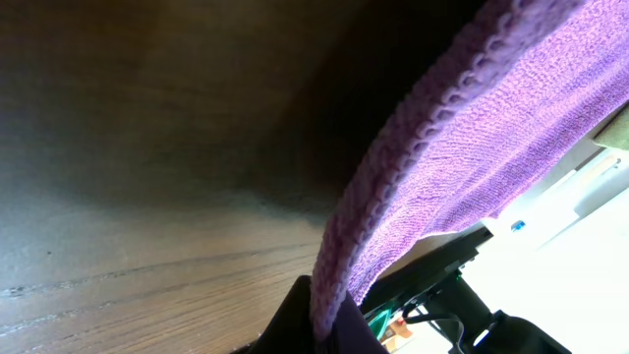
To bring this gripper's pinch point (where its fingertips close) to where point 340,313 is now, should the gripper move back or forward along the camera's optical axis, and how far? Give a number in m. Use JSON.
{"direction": "back", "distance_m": 0.027}

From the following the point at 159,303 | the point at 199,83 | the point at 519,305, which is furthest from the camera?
the point at 519,305

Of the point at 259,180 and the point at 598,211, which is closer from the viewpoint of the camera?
the point at 259,180

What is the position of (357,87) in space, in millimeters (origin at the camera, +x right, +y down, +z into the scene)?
(9, -19, 68)

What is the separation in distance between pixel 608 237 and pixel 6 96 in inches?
154.04

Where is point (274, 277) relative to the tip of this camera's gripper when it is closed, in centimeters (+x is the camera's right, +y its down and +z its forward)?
(-1.6, 0.7, 3.7)

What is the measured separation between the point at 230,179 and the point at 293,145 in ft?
0.051

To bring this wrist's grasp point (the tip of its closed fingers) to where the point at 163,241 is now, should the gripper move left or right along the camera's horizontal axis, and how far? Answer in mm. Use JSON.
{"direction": "left", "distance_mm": 33}

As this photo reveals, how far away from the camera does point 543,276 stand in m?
3.069

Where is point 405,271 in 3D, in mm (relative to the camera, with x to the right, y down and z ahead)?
(95, 100, 341)

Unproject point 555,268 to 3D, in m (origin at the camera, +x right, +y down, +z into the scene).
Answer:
(2.287, 0.868, 3.023)

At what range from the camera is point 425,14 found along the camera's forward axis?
2.48 inches

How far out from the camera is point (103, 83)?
0.129ft

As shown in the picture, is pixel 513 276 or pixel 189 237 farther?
pixel 513 276

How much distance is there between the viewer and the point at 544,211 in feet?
10.377

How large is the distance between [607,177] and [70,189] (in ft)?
12.954

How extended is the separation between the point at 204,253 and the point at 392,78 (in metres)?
0.065

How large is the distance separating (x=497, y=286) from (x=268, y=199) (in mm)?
3866

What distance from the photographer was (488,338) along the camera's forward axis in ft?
1.177

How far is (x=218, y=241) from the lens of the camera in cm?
8.4

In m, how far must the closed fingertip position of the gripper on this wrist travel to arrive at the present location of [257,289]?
0.045

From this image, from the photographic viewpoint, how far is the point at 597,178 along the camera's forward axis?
2.958 m

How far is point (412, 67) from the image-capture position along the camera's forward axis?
0.074m

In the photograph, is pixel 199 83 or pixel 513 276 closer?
pixel 199 83

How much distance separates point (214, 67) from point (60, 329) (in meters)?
0.074

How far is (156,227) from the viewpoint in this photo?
0.215 feet

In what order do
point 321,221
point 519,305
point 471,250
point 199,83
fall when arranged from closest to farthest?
point 199,83, point 321,221, point 471,250, point 519,305
